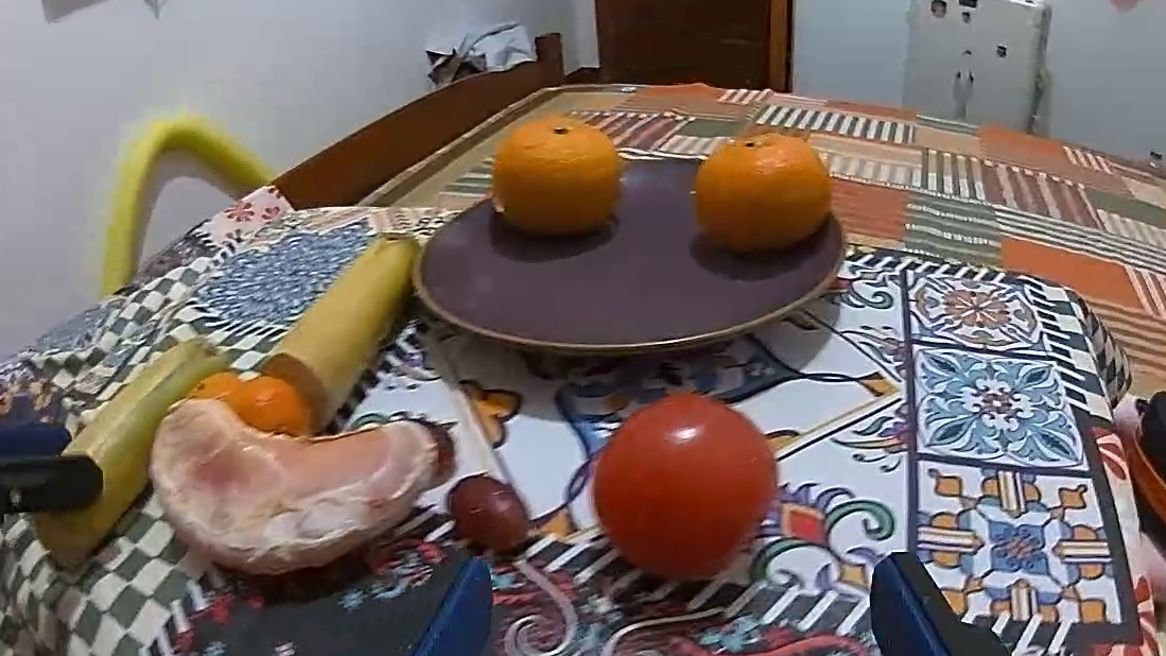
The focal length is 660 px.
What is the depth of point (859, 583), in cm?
17.6
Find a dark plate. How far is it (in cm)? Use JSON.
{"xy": [633, 292], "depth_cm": 28.5}
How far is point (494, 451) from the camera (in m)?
0.219
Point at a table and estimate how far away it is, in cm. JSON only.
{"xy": [994, 377], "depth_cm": 24.5}
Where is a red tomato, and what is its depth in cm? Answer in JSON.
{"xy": [686, 483], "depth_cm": 15.7}
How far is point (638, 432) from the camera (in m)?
0.166
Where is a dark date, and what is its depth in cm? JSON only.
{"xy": [490, 513], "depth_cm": 18.0}
